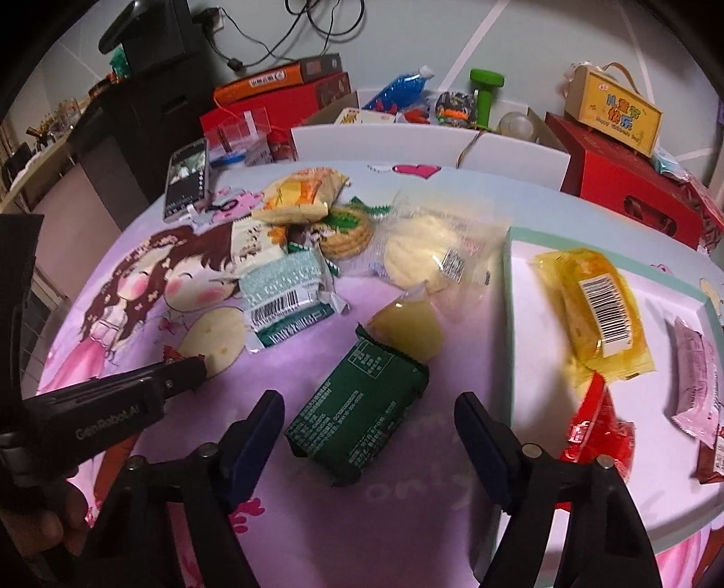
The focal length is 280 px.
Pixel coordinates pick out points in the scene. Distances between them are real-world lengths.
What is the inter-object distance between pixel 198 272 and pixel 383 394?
210 mm

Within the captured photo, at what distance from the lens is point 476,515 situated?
111 mm

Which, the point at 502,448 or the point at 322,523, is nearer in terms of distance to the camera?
the point at 502,448

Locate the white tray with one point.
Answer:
(516, 316)

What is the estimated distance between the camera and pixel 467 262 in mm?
164

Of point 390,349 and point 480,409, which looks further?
point 390,349

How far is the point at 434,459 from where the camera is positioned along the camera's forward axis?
132 millimetres

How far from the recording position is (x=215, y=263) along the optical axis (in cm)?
23.2

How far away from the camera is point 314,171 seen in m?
0.237

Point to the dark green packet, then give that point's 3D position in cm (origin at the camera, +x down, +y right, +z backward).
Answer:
(357,412), at (4.5, -0.5, -13.1)

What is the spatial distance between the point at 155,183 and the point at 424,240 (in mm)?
612

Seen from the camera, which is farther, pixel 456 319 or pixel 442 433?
pixel 456 319

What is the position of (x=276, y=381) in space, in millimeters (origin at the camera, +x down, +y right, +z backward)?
(39, -57, -166)

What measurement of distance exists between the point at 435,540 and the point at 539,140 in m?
0.586

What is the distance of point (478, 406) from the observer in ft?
0.303

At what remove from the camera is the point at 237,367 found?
6.82 inches

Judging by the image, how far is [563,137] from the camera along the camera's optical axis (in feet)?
1.051

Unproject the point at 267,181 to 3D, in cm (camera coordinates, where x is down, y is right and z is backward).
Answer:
(-18.2, -13.0, -31.8)

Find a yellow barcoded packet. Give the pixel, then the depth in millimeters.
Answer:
[593, 311], 121 millimeters

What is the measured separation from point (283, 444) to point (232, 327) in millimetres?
96
